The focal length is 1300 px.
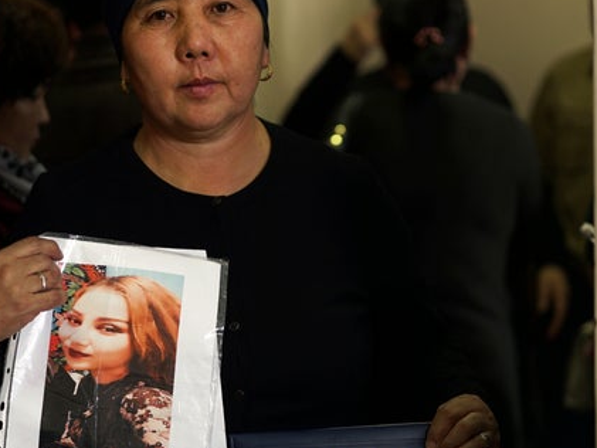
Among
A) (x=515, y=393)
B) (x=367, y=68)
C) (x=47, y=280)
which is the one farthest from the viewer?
(x=367, y=68)

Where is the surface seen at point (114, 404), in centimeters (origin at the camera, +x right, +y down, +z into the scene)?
(-22, 21, 151)

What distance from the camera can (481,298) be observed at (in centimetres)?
334

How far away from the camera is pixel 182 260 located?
1536 mm

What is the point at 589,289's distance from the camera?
13.7 feet

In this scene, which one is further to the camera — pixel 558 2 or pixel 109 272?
pixel 558 2

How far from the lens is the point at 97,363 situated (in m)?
1.52

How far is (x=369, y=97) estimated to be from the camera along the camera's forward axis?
3.33 metres

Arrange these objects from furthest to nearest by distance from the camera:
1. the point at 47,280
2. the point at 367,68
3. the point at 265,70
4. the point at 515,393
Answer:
1. the point at 367,68
2. the point at 515,393
3. the point at 265,70
4. the point at 47,280

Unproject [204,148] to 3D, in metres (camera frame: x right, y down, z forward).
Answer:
(-0.12, -0.10, 1.66)

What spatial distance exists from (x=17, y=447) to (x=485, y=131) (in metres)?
2.08

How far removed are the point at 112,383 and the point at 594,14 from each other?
2.23 ft

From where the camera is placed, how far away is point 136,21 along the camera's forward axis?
162 cm

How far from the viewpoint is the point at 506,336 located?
3403 millimetres

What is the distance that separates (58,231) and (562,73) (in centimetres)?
332

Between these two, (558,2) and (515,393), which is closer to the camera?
(515,393)

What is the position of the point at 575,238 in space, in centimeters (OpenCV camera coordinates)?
(86, 5, 411)

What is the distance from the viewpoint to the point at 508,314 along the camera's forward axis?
3426 mm

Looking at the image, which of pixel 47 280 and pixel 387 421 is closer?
pixel 47 280

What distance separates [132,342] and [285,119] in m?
2.22

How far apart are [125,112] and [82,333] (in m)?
1.19

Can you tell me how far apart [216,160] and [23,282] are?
1.05 ft

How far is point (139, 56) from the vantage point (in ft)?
5.27
